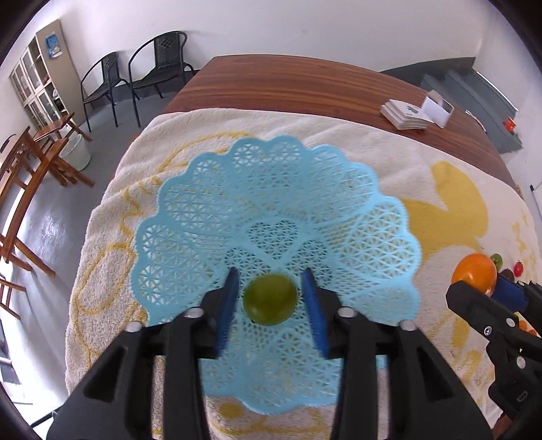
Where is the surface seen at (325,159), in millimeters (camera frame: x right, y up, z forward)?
(52, 58, 183)

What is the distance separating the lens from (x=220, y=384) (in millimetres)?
97

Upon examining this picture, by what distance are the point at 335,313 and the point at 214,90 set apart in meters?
0.427

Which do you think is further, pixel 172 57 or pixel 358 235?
pixel 172 57

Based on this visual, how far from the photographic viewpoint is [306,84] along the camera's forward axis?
1.171 ft

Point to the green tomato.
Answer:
(270, 300)

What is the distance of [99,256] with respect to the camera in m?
0.180

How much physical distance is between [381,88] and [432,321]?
50.6 cm

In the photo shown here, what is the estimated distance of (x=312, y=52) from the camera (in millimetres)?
1255

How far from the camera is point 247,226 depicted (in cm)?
19.7

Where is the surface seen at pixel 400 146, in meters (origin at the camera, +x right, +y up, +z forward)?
(0.208, 0.119, 0.266)

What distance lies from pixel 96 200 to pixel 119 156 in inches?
17.13

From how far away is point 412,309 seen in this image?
4.28 inches

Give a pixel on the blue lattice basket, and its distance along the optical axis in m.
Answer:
(356, 217), 0.180 m

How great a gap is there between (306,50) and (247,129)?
1633 mm

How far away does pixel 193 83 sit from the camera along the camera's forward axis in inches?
14.74

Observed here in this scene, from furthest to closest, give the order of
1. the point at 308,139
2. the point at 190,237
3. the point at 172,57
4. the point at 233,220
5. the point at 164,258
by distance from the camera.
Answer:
1. the point at 172,57
2. the point at 308,139
3. the point at 233,220
4. the point at 190,237
5. the point at 164,258

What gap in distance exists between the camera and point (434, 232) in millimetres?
197

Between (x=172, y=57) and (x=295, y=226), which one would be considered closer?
(x=295, y=226)
